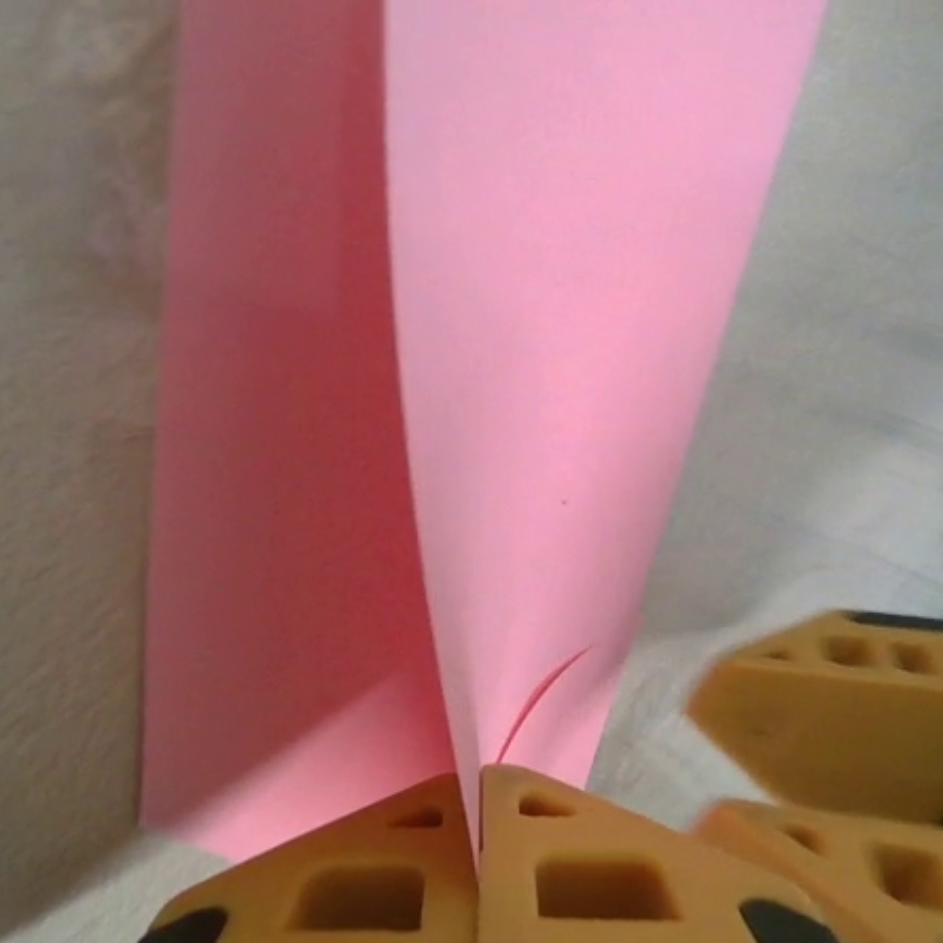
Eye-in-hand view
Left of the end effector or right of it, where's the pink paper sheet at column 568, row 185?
Right.
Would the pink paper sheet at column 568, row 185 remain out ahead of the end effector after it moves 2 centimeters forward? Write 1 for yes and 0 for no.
1
